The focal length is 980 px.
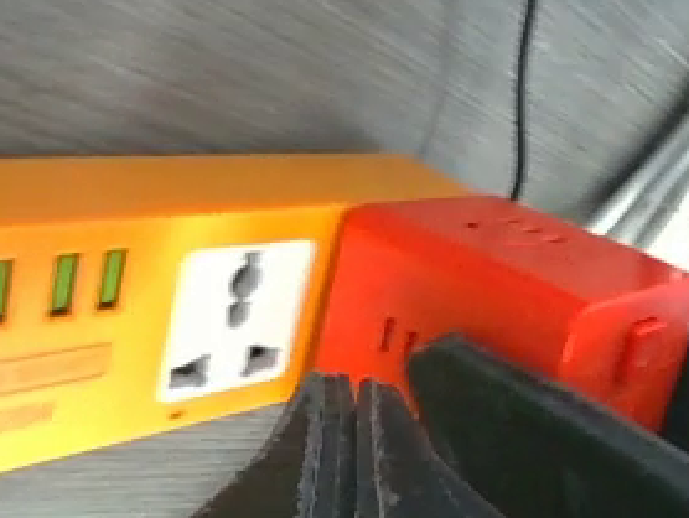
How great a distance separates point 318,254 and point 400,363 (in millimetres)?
30

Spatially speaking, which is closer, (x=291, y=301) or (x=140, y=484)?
(x=291, y=301)

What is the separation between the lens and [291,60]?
0.233 meters

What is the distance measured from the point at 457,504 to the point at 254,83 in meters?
0.156

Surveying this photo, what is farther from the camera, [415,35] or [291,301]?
[415,35]

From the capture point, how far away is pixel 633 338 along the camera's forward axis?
0.192 metres

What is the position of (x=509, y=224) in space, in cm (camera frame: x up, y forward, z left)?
(0.8, 21.8, -3.7)

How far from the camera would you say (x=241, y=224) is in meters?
0.192

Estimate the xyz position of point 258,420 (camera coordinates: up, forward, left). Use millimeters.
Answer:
(-47, 282, 25)

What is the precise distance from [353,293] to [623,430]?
0.066 m

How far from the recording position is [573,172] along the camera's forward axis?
14.11 inches

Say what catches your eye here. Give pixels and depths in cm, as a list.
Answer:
- orange strip (50, 318): 17.0 cm
- red plug (506, 301): 18.2 cm

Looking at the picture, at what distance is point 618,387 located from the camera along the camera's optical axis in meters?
0.198

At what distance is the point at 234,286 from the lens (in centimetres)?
19.8

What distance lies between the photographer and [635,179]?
37.6cm

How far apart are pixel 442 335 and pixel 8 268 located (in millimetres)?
80

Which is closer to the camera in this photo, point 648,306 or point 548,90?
point 648,306

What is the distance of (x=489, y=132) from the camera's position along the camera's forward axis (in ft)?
1.006
